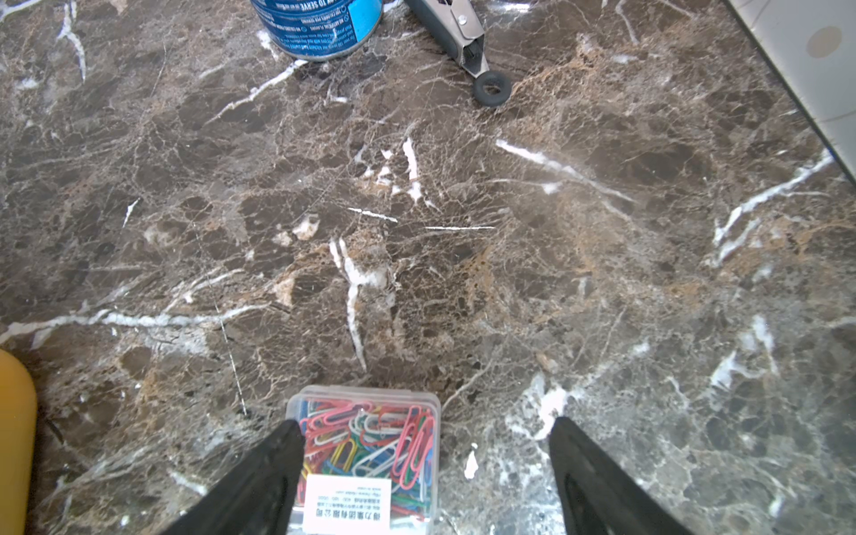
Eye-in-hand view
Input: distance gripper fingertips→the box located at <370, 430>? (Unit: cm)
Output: 4.8 cm
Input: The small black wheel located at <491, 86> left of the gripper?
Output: nope
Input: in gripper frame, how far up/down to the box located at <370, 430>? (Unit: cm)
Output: 3.2 cm down
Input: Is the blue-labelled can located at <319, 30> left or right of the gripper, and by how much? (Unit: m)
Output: 0.067 m left
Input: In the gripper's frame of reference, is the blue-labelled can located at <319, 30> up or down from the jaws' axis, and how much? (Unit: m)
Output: 0.126 m up
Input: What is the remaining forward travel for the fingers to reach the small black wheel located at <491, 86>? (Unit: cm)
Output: 15.2 cm
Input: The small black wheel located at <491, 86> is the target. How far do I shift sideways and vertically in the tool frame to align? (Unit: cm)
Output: 3.9 cm right, 9.8 cm up
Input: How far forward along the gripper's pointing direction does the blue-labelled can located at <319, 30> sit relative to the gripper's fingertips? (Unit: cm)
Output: 15.9 cm
